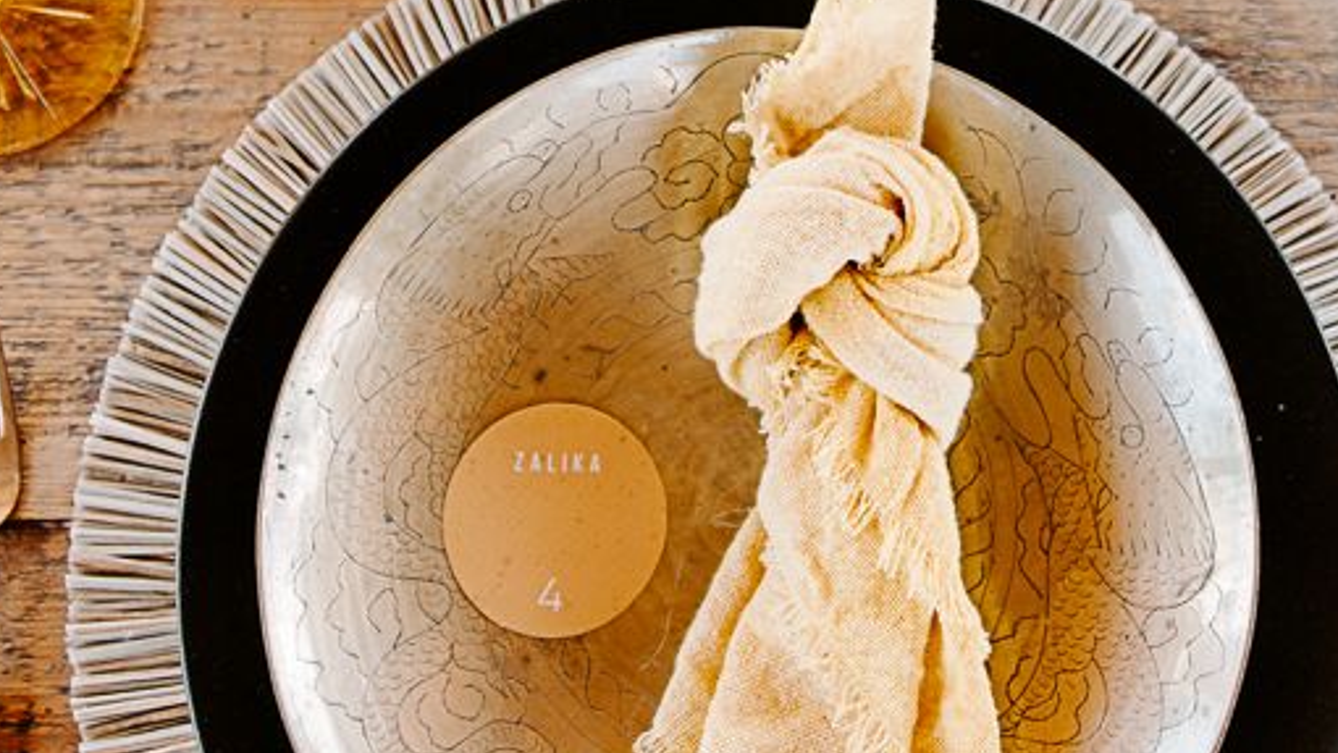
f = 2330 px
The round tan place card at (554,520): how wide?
5.9 centimetres
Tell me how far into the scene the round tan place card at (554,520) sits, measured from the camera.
62.7 centimetres
